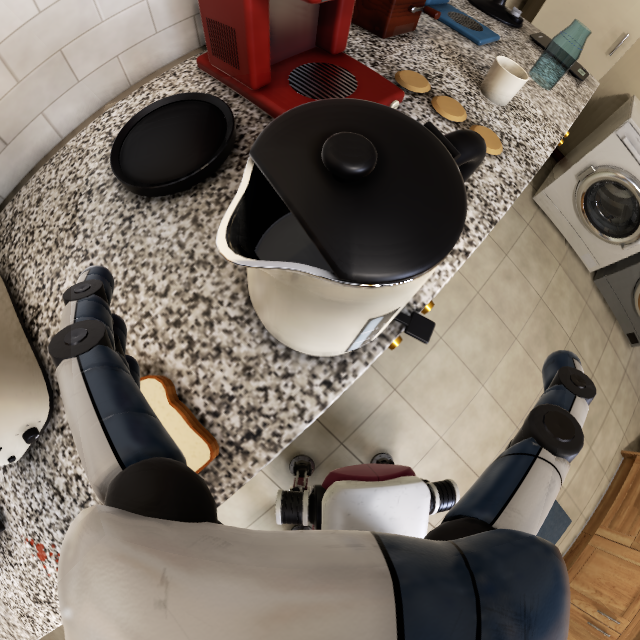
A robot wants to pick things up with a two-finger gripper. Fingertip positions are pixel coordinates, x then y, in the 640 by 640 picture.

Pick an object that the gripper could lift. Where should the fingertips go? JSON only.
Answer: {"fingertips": [[439, 94], [462, 130]]}

